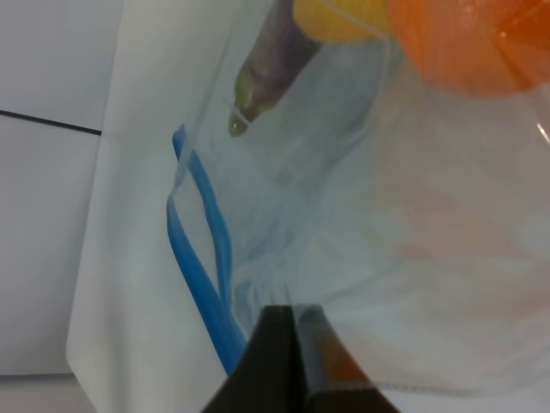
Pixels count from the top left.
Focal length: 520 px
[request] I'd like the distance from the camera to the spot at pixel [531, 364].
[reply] 7.7in.
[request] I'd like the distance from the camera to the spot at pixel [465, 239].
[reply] 8.9in.
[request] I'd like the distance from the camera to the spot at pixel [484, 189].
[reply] 8.8in.
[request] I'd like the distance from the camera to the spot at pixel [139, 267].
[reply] 21.6in.
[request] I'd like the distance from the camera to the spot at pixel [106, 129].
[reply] 28.1in.
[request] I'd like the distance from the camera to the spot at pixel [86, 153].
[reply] 30.5in.
